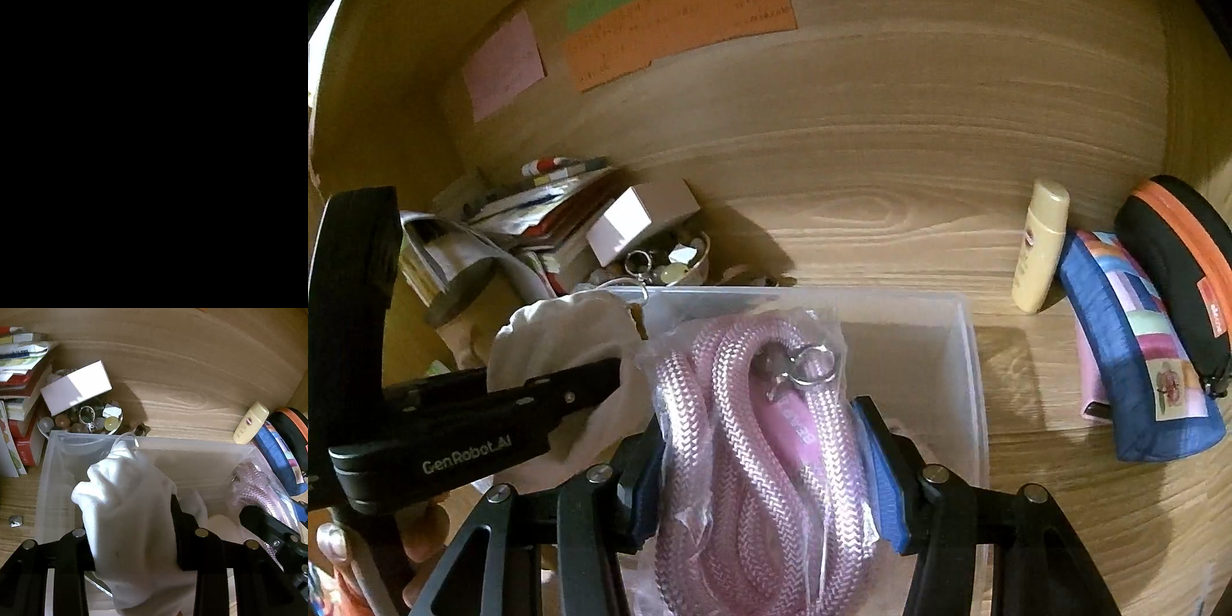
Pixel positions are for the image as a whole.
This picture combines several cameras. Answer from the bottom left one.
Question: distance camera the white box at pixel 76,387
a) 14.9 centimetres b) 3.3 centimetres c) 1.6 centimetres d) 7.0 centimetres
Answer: a

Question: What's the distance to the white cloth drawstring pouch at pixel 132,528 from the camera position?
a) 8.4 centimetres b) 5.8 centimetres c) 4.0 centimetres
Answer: a

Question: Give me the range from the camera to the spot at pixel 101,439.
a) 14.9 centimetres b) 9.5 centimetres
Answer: a

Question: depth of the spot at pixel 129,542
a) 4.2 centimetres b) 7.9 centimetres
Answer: b

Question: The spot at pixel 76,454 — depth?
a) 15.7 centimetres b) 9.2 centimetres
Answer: a

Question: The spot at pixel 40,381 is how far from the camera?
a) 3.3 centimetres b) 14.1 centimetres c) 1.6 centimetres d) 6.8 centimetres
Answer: b

